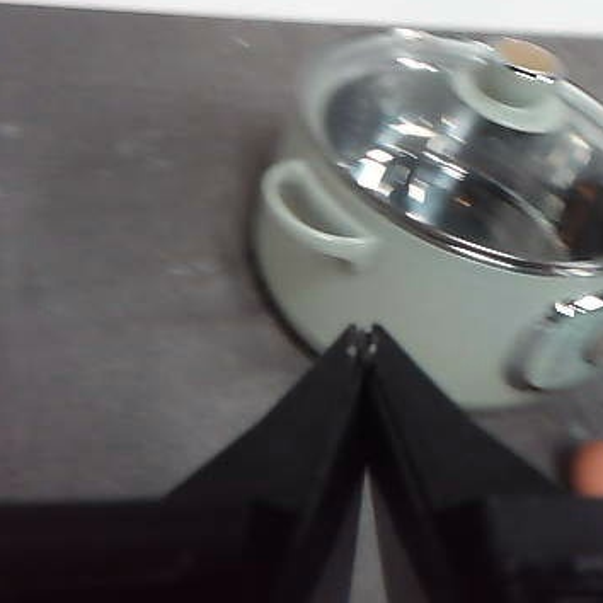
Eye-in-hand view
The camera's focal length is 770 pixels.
remaining stroke from fingertips to the pot seen at (402, 288) (centimeters) = 23.5
fingertip-to-pot seen at (402, 288) lateral offset (centimeters) = 2.0 to the right
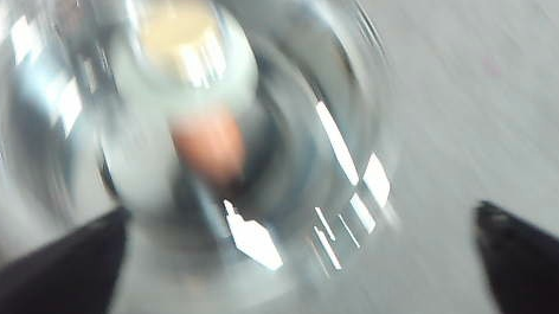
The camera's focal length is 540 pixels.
remaining stroke from fingertips to the lid seen at (304, 65) (centimeters) = 26.1
fingertip-to-lid seen at (304, 65) lateral offset (centimeters) = 0.3 to the right
